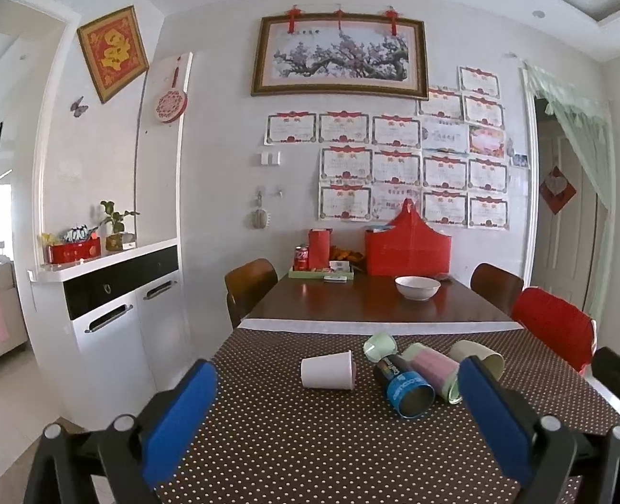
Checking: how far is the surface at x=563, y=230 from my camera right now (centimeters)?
About 173.3 cm

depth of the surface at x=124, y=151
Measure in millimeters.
About 1552 mm

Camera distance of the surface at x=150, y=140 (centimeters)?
About 162.8 cm

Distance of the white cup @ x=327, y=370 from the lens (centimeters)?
About 47.2 cm

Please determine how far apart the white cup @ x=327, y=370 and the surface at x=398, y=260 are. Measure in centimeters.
About 97.3 cm

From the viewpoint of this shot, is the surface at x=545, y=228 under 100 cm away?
No

